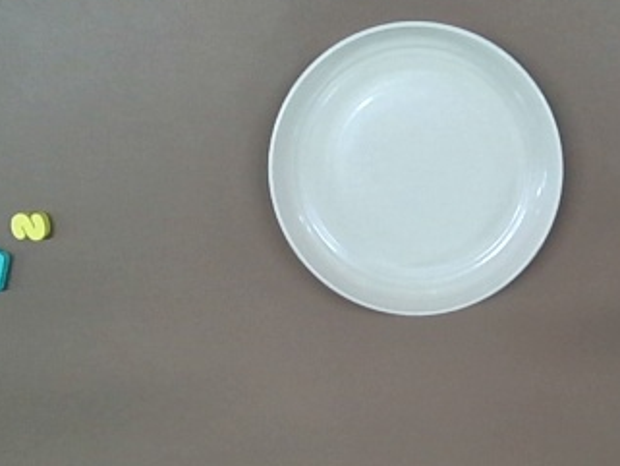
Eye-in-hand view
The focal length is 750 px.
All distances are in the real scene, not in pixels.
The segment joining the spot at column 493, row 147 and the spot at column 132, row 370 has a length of 0.321 m.
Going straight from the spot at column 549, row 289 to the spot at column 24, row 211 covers 0.387 m.
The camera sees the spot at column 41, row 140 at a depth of 0.567 m.
